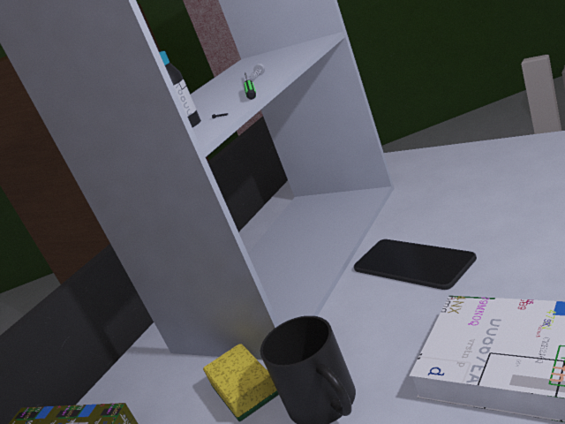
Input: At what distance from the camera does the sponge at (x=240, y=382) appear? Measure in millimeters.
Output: 672
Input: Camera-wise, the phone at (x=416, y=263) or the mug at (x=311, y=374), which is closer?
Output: mug
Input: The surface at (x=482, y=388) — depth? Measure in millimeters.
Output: 551
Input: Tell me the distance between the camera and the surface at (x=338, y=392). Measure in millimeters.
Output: 564
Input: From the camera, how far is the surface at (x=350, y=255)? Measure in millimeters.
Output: 879
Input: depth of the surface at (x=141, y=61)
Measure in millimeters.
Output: 579
